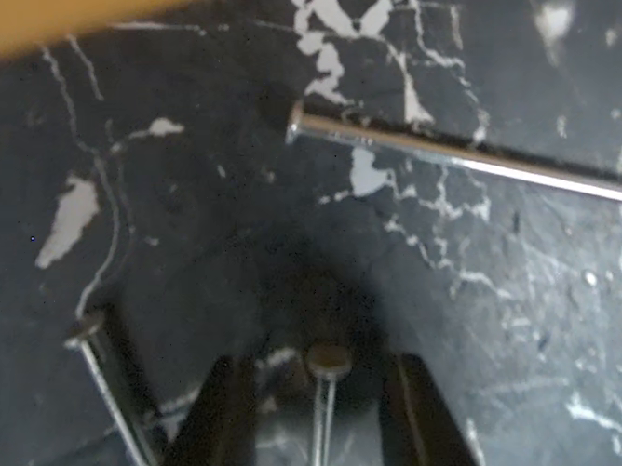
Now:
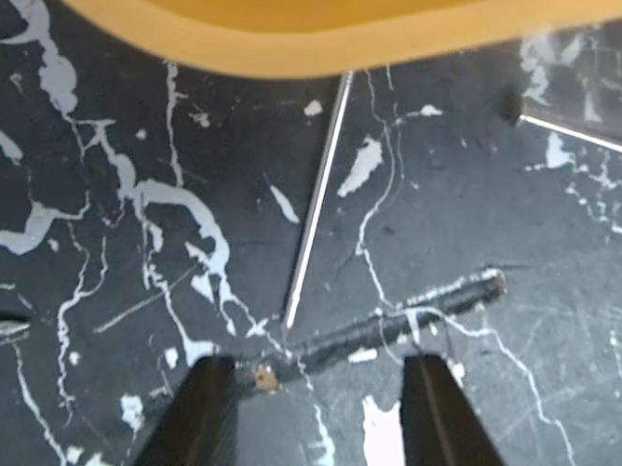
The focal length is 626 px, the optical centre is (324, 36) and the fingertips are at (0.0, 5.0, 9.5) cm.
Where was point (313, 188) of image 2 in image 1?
out of view
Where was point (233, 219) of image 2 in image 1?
out of view
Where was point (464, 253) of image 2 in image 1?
[237, 331]
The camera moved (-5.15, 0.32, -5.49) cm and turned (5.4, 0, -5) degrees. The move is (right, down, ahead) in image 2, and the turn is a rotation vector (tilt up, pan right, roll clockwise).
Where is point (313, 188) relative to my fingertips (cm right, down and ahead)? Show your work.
Same point in image 1: out of view, so can't triangulate
Depth by eye ≈ 14.9 cm
Right of the camera ≈ -0.3 cm
Down from the camera ≈ 3.4 cm
From the fingertips = (right, down, depth) − fingertips = (-0.3, 3.4, 14.9) − (0.0, 5.0, 9.5) = (-0.3, -1.6, 5.4) cm
Between the fingers? no
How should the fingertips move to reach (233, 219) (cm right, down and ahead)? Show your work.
Same point in image 1: out of view, so can't triangulate
Depth by eye ≈ 14.9 cm
Right of the camera ≈ -2.2 cm
Down from the camera ≈ 4.1 cm
From the fingertips = (right, down, depth) − fingertips = (-2.2, 4.1, 14.9) − (0.0, 5.0, 9.5) = (-2.2, -0.9, 5.4) cm
Between the fingers? no
